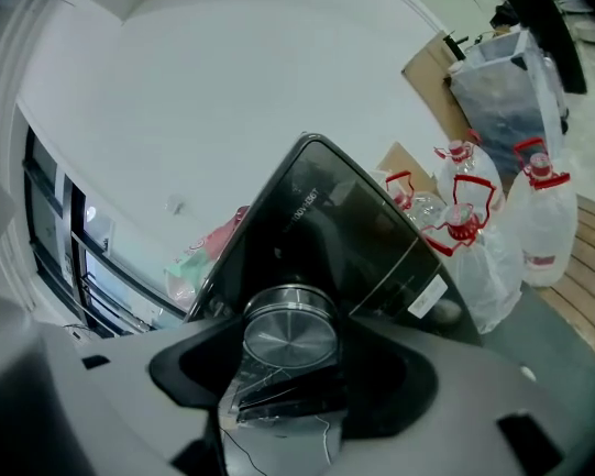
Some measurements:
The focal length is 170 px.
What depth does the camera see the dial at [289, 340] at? It's about 93 millimeters away.
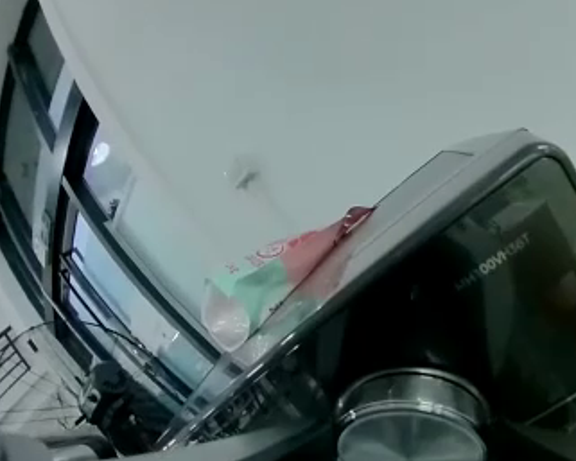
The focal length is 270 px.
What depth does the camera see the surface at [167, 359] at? It's about 2248 millimeters away.
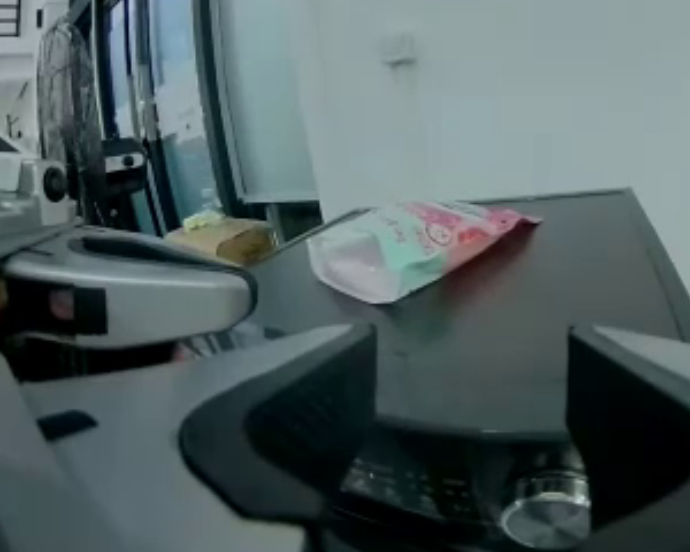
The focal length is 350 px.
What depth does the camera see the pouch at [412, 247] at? It's about 347 millimeters away.
